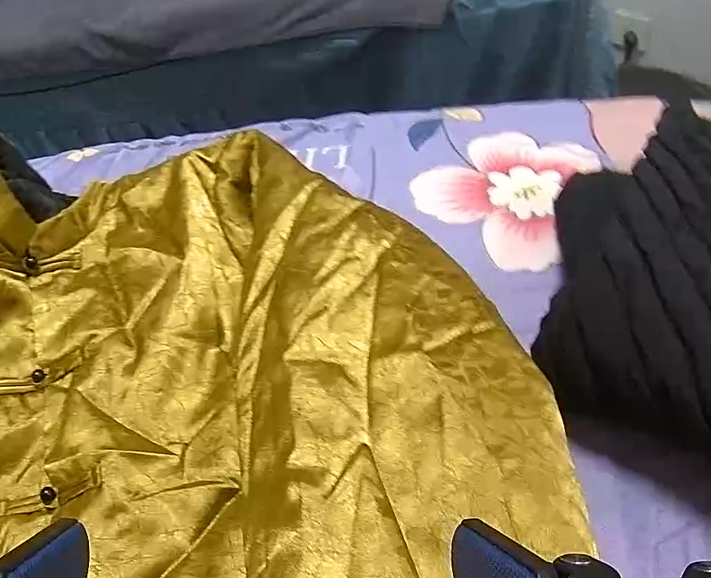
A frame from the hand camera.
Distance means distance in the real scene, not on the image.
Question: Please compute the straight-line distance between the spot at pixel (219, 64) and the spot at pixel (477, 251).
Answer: roughly 25.4 inches

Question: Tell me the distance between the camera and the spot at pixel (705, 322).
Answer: roughly 10.5 inches

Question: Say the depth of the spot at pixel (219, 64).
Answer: roughly 35.3 inches

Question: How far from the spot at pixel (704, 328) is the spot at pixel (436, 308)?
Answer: roughly 5.6 inches

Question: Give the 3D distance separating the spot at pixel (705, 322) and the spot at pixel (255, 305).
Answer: roughly 9.5 inches

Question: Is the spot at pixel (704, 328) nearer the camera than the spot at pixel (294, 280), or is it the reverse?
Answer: the spot at pixel (704, 328)

